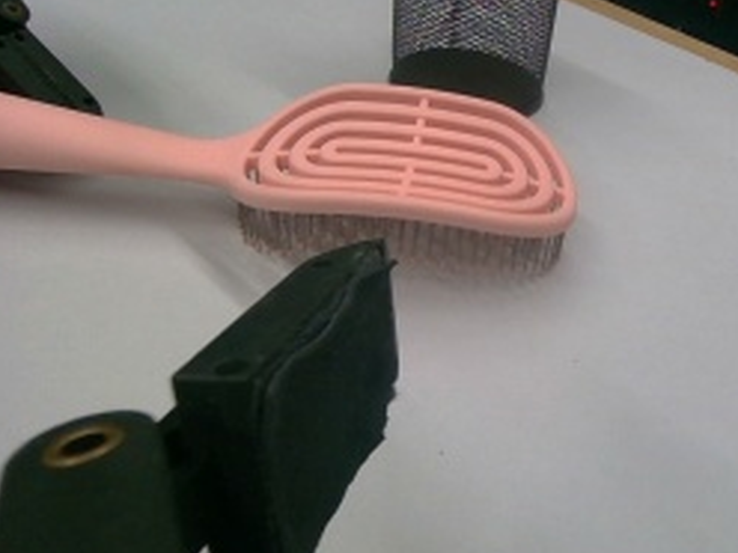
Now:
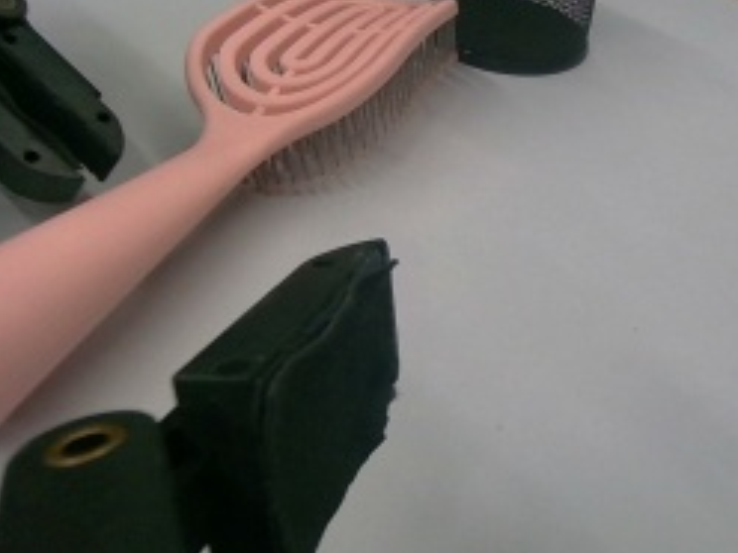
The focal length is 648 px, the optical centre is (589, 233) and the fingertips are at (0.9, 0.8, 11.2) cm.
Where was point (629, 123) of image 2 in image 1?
[580, 168]
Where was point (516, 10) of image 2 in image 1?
[473, 62]
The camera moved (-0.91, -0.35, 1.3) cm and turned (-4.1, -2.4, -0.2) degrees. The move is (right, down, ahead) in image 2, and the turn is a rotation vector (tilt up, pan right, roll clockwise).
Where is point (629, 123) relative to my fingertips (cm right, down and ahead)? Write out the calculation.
Same point in image 1: (580, 168)
Lens distortion: small
Corrected for the turn = (580, 168) rotated by (4.1, 2.4, 0.2) degrees = (608, 121)
Shift in x = 608 - 629 = -21 px
Pixels from centre = 608 - 589 = 19 px
Depth = (focal length * move right - pixels from centre * move ahead) / shift = (648 * (-0.91) - 19 * 1.3) / (-21) = (-589.68 - 24.7) / (-21) = -614.38 / (-21) = 29.3 cm
Right of the camera = (x - centre x) * depth / focal length = (629 - 589) * 29.3 / 648 = 1.8 cm
Down from the camera = (y - centre y) * depth / focal length = (123 - 233) * 29.3 / 648 = -5.0 cm
From the fingertips = (right, down, depth) - fingertips = (1.8, -5.0, 29.3) - (0.9, 0.8, 11.2) = (0.9, -5.8, 18.1) cm
Would the fingertips close on that exact spot? no
